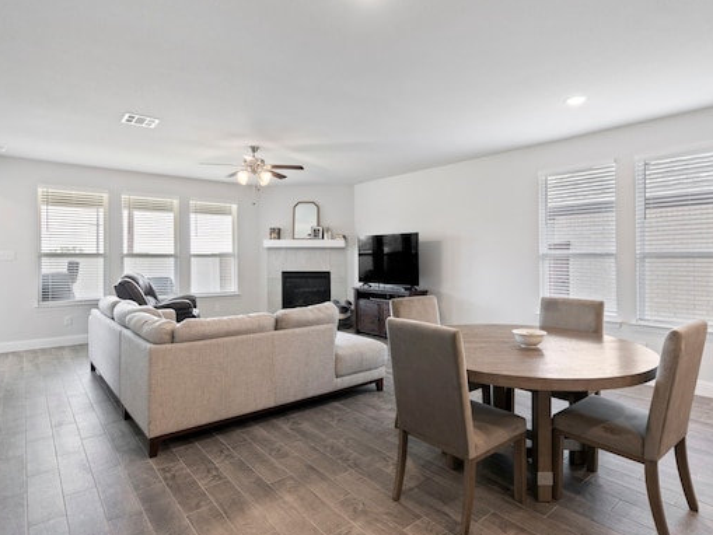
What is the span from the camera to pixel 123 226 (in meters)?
6.34

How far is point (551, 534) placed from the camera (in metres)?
1.90

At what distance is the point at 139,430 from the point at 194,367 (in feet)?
2.39

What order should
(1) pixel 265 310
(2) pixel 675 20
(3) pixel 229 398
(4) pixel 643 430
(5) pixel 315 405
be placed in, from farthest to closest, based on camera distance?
1. (1) pixel 265 310
2. (5) pixel 315 405
3. (3) pixel 229 398
4. (2) pixel 675 20
5. (4) pixel 643 430

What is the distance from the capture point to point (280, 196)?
24.6ft

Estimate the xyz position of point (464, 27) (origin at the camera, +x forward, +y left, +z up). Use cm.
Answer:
(233, -62, 138)

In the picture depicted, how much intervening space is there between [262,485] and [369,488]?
0.60 m

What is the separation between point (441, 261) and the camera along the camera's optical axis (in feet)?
19.4

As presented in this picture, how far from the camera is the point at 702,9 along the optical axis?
2139 mm

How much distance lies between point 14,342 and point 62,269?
1079mm

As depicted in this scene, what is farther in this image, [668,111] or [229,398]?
[668,111]

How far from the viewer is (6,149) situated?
16.6ft

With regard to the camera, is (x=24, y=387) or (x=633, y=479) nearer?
(x=633, y=479)

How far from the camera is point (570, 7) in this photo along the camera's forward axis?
2.14m

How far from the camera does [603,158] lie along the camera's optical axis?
4.22 meters

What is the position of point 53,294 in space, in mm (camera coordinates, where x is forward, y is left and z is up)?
(5872, 4199, -376)

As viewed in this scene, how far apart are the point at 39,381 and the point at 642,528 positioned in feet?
16.7

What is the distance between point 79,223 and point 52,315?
1327 mm

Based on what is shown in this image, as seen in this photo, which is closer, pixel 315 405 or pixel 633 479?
pixel 633 479

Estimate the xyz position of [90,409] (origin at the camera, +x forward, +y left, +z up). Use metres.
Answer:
(3.50, 2.20, -1.17)

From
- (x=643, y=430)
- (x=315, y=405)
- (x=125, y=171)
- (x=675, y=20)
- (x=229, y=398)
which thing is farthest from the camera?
(x=125, y=171)

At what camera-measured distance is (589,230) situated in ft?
14.4

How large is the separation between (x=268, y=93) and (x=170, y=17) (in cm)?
109
